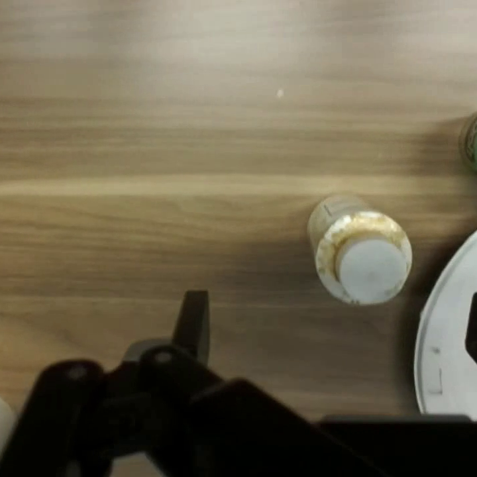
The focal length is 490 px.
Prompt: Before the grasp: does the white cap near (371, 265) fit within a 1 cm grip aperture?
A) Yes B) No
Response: B

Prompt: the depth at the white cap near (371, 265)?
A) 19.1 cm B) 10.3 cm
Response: A

